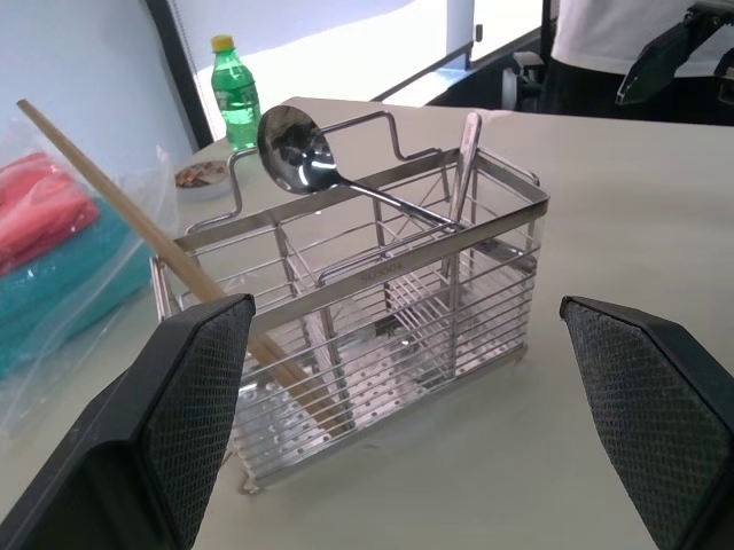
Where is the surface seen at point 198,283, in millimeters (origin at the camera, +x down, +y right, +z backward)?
(3, -81, -221)

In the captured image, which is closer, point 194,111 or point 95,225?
point 95,225

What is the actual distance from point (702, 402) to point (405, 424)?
0.813ft

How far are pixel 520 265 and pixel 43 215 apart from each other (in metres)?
0.382

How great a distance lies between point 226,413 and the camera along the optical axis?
8.6 centimetres

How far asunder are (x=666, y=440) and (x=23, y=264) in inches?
17.51

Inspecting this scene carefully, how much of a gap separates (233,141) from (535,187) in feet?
1.851

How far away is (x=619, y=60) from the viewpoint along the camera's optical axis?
0.779 meters

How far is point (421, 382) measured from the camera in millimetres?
308

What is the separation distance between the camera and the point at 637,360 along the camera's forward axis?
0.077 metres

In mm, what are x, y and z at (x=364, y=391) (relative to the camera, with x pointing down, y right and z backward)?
(76, -1, -299)

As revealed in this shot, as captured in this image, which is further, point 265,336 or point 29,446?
point 29,446

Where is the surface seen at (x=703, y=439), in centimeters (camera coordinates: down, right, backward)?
(2.2, 4.6, -6.1)

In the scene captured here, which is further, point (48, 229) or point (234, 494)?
point (48, 229)

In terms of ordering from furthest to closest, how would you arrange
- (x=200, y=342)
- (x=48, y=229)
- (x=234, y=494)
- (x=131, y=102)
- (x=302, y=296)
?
1. (x=131, y=102)
2. (x=48, y=229)
3. (x=234, y=494)
4. (x=302, y=296)
5. (x=200, y=342)

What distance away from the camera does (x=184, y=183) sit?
60.5cm

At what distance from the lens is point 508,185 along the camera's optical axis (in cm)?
26.0

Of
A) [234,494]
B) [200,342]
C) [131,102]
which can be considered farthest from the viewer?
[131,102]

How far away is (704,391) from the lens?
63 mm

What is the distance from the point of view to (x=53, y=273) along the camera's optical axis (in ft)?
1.225

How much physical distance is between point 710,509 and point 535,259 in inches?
8.31

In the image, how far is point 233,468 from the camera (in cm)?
28.3
